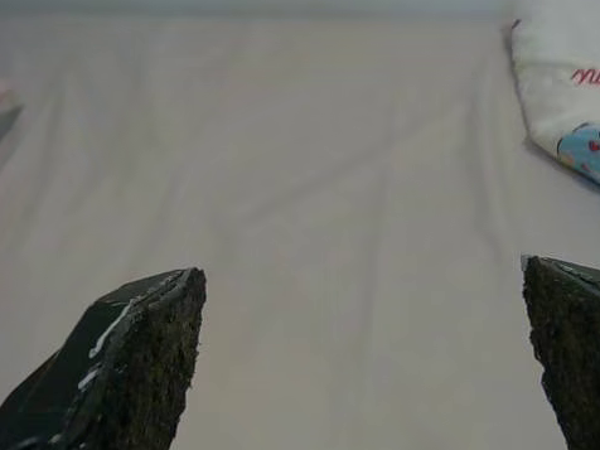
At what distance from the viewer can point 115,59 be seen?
34.14 inches

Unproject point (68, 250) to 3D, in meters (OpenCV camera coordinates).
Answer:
(-0.261, 0.029, 0.593)

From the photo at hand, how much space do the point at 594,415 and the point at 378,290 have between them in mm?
427

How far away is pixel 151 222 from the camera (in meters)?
0.607

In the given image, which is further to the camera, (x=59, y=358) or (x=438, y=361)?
(x=438, y=361)

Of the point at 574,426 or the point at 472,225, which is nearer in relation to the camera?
the point at 574,426

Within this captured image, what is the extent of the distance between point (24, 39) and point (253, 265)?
689 millimetres

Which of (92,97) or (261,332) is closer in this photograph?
(261,332)

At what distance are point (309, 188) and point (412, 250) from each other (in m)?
0.151

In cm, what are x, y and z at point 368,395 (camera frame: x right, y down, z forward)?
(5.7, 14.2, 43.0)

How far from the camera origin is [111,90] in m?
0.814

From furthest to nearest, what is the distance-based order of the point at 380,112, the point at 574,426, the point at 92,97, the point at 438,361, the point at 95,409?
the point at 92,97, the point at 380,112, the point at 438,361, the point at 574,426, the point at 95,409

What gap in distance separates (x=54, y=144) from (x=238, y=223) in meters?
0.329

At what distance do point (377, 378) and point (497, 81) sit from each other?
1.594ft

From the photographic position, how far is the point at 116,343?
2.72 inches

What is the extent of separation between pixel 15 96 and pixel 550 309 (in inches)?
34.15

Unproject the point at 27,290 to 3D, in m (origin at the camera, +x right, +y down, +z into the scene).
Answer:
(-0.290, 0.070, 0.558)

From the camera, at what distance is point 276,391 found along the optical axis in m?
0.443

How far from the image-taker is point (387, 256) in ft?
1.741

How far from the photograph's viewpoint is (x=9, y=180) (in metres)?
0.688

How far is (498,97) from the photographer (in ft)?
2.281

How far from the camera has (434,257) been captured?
0.521 meters

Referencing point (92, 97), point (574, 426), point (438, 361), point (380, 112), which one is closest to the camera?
point (574, 426)
